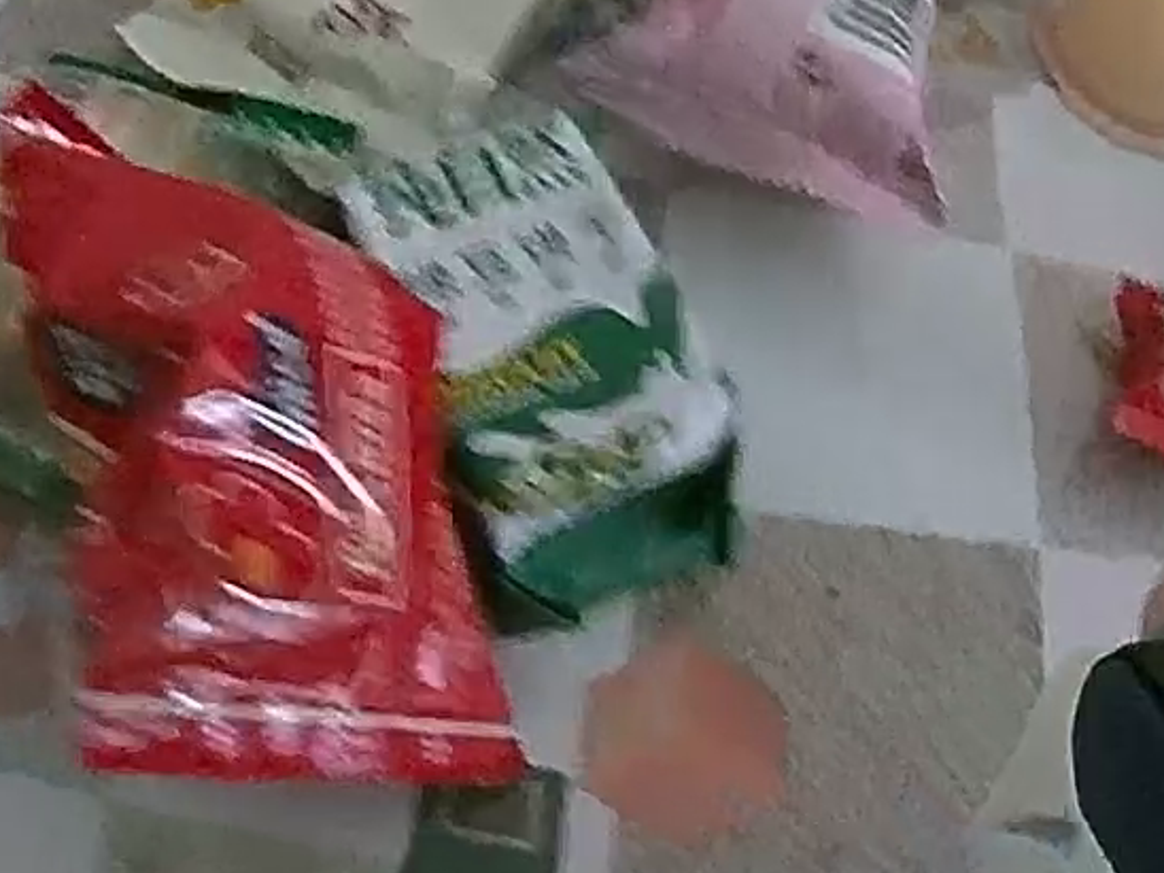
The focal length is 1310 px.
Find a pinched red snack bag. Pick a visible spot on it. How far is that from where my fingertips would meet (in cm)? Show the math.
Where the fingertips would meet: at (513, 616), depth ≈ 13.1 cm
Pinched red snack bag: at (266, 557), depth ≈ 12.7 cm
Forward = object depth - fingertip depth = 12.7 - 13.1 = -0.4 cm
Right of the fingertips ≈ -2.5 cm
Down from the fingertips ≈ -0.7 cm
Distance = √(forward² + right² + down²) = √((-0.4)² + (-2.5)² + (-0.7)²) = 2.6 cm
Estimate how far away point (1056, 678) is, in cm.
18.3
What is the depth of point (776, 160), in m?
0.208
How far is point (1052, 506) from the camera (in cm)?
20.1
